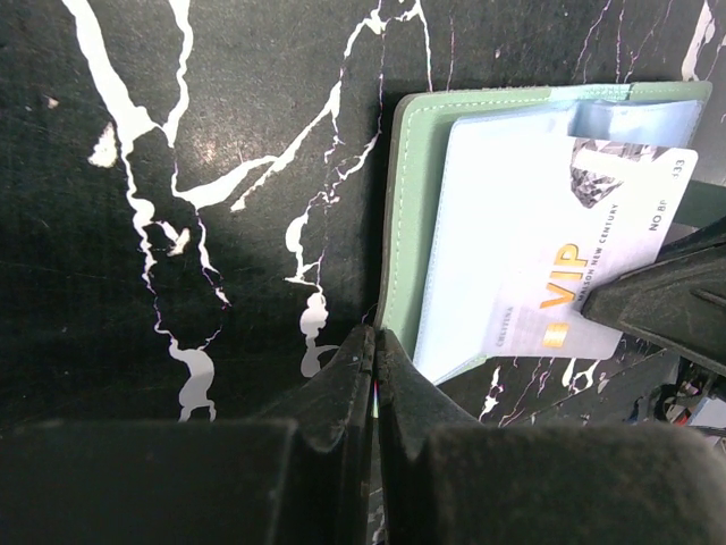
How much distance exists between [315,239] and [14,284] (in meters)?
0.063

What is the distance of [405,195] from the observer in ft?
0.425

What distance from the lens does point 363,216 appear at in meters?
0.130

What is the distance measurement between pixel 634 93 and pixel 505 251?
0.073 meters

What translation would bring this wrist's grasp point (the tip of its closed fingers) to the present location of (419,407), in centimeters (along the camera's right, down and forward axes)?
(0.6, 0.4, -6.6)

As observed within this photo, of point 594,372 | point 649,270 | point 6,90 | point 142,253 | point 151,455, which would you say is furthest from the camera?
point 594,372

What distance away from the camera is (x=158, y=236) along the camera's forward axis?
10.2cm

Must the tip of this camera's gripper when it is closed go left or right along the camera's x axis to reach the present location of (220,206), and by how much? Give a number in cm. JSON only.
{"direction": "left", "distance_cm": 3.4}

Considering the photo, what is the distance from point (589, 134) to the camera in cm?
15.6

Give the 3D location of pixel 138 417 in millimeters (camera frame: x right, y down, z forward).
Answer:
(-53, 35, 118)

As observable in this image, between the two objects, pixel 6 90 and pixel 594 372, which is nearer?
pixel 6 90

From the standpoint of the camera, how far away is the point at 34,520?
0.030m

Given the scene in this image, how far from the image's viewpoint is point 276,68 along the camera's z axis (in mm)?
101

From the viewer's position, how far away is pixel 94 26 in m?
0.081

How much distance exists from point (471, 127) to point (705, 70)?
14.3 cm

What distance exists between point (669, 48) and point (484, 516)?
0.207 m

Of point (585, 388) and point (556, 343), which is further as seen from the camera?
point (585, 388)

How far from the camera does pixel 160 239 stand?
10.3 cm

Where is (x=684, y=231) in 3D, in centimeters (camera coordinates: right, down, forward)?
(16.8, -2.2, 24.8)

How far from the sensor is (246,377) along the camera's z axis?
0.432 ft

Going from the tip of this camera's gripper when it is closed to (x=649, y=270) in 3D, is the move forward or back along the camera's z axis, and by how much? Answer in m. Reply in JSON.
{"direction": "forward", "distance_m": 0.019}

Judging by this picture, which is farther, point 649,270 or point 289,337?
point 649,270

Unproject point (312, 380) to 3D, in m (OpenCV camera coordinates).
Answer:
(-0.010, 0.022, 0.099)

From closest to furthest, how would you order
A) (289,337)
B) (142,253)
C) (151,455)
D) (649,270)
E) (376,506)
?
(151,455) → (142,253) → (289,337) → (649,270) → (376,506)

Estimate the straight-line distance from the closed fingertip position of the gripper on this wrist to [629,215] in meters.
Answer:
0.095

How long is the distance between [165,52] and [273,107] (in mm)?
23

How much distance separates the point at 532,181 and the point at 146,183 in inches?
4.36
